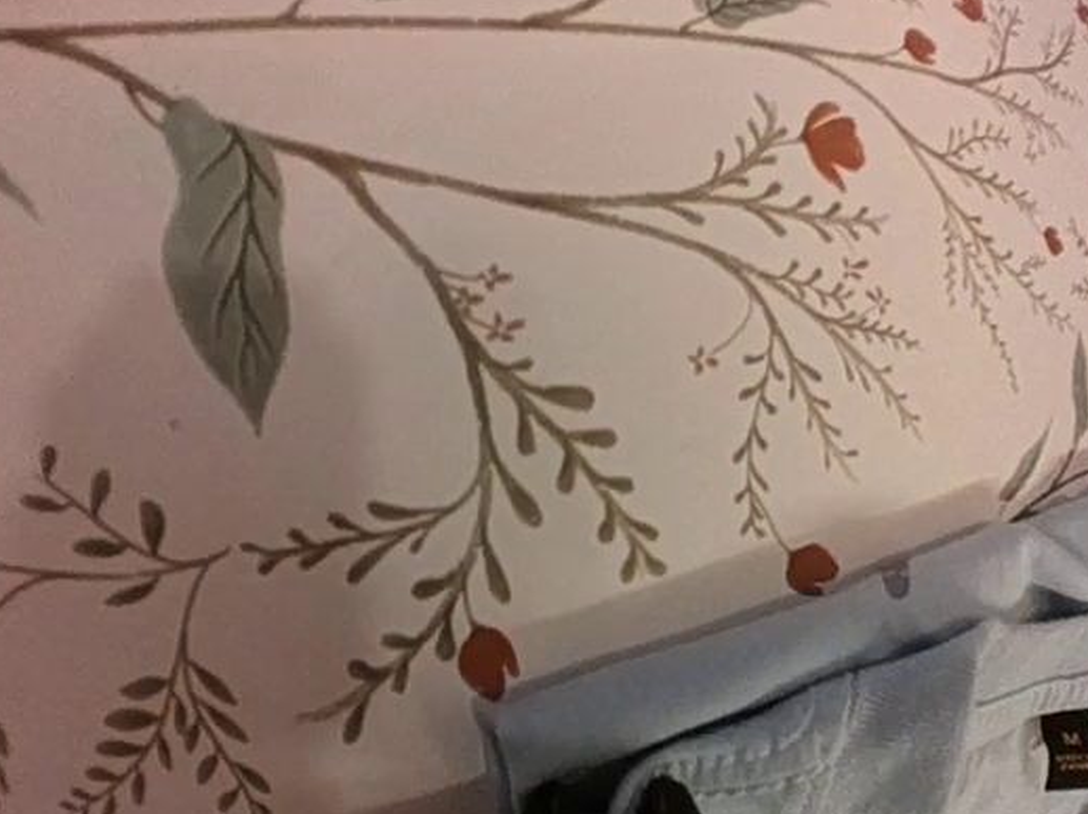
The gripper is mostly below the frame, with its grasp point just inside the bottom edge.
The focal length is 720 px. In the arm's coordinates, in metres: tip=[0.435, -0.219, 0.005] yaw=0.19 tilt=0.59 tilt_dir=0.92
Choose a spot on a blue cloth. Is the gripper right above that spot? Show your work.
Blue cloth: at (853, 735)
Spot straight below the gripper: (608, 809)
Error right in the picture ≈ 0.045 m
Error up in the picture ≈ 0.002 m
Picture right, in the arm's axes = (cos(yaw), sin(yaw)) = (cos(0.19), sin(0.19)) = (0.982, 0.189)
Picture up, in the arm's axes = (-sin(yaw), cos(yaw)) = (-0.189, 0.982)
Move = error right × picture right + error up × picture up = 0.045 × (0.982, 0.189) + 0.002 × (-0.189, 0.982) = (0.044, 0.010) m
Goal = tip + move = (0.435, -0.219) + (0.044, 0.010) = (0.479, -0.209) m
Distance to move = √(0.044² + 0.010²) = 0.045 m
Lined up (within 0.02 m)? 0.045 ≥ 0.02, so no
